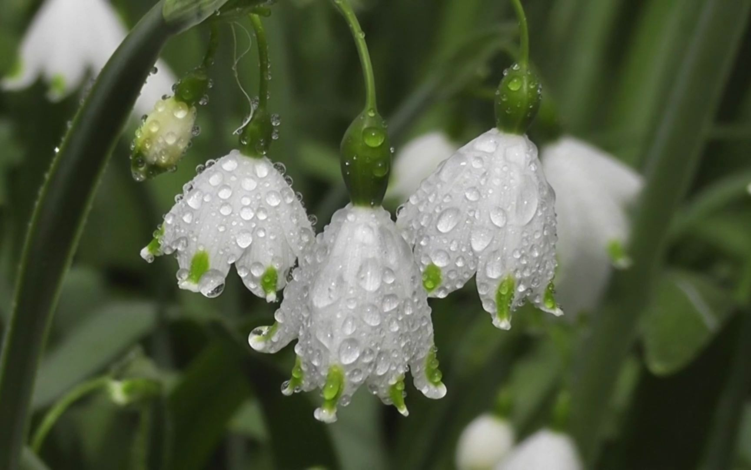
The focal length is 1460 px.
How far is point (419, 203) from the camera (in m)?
0.128
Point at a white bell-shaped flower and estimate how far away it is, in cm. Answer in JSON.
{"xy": [357, 316], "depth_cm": 12.2}
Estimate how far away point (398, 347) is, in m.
0.122
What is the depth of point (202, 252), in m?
0.123
